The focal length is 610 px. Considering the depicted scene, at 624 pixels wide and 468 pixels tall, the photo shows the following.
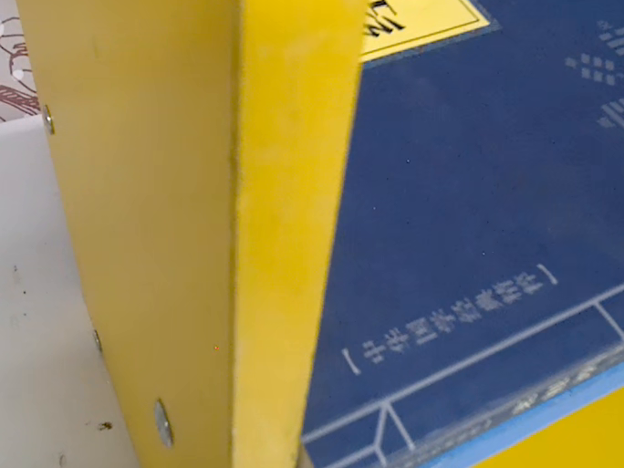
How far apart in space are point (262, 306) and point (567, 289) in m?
0.087

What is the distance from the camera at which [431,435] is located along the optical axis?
11.5 cm

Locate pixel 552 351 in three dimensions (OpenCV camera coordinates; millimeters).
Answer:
(45, 21, 128)

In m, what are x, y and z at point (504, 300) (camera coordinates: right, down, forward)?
(0.037, 0.012, 0.131)

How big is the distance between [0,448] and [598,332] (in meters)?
0.261

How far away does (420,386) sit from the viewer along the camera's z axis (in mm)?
119

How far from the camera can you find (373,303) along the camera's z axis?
0.126 meters

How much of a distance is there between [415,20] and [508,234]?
0.070 meters

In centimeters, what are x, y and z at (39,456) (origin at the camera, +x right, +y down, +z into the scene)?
(-12.8, 9.7, 27.7)

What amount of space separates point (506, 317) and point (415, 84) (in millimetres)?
64

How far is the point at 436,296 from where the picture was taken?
0.129m

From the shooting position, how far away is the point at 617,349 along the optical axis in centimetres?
13.2

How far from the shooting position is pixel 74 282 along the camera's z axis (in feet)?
1.132

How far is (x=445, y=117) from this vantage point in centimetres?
16.0

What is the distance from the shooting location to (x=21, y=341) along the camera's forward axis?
1.034ft

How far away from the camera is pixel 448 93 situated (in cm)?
16.5
